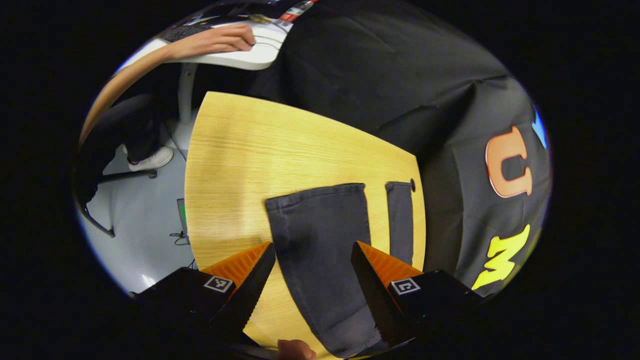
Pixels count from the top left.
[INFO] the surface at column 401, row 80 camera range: 50.0 cm
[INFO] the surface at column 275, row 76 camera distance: 60.8 cm
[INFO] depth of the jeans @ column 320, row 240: 20.8 cm
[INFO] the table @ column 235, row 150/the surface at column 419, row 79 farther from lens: the surface at column 419, row 79
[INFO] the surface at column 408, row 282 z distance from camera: 6.2 cm
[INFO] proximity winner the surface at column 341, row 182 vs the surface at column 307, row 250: the surface at column 307, row 250
